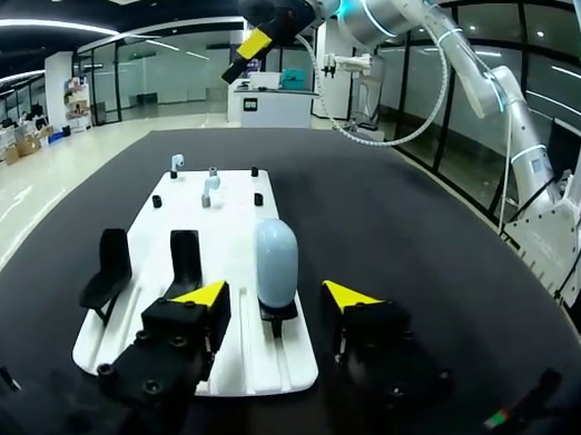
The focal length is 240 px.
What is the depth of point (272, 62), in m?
4.139
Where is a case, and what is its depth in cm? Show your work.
Pixel: (277, 259)
Edges: (255, 263), (297, 263)
Span in pixels = 297 − 255 = 42 px
Real span ≈ 2.1 cm
Distance from the camera = focal length × real span ÷ span in pixels = 240 × 2.1 ÷ 42 = 12.0 cm
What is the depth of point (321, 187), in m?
0.331
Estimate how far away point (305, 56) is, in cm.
413.7
